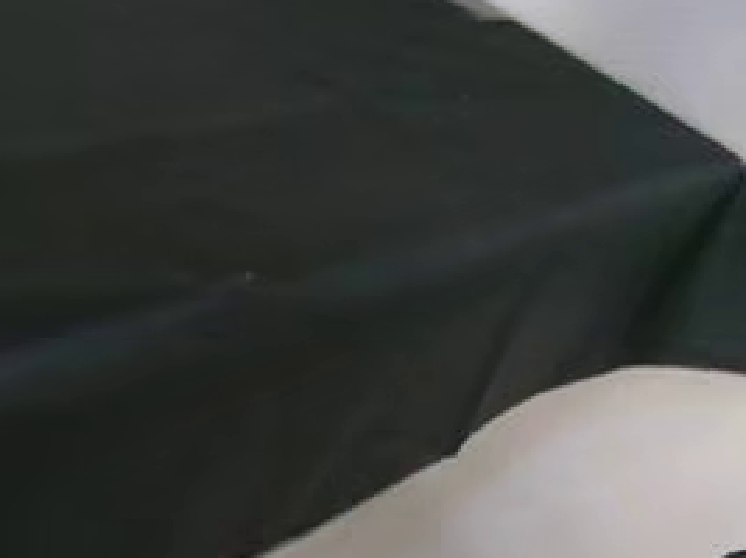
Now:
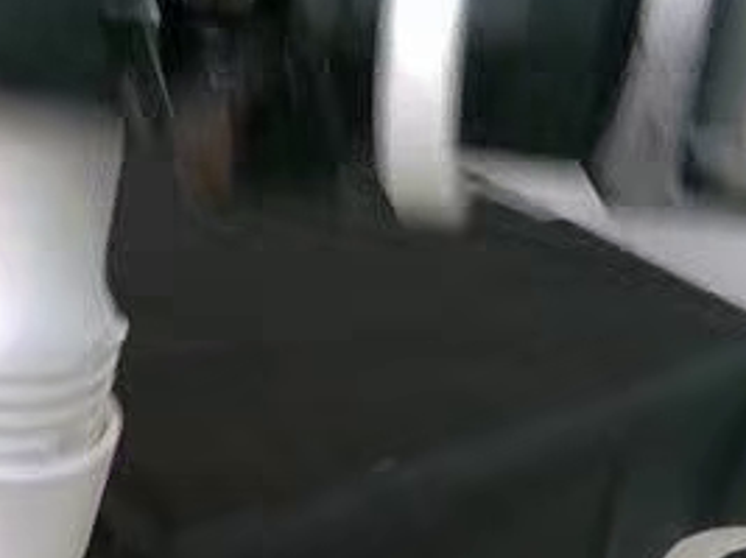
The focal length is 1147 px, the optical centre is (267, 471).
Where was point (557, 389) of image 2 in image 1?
[488, 225]
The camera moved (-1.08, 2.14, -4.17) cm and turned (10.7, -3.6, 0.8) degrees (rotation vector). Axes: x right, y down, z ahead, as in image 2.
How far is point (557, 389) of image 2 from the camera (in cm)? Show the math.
In image 1: (488, 225)
Lens distortion: small
With the camera's turn undone = (488, 225) rotated by (-10.7, 3.6, -0.8) degrees = (556, 438)
Disparity in y = 438 - 389 = 49 px
Pixels from centre = 438 - 471 = -33 px
Depth = (focal length * move down - pixels from centre * move ahead) / disparity = (1147 * 2.14 - (-33) * (-4.17)) / 49 = (2454.58 - 137.61) / 49 = 2316.97 / 49 = 47.3 cm
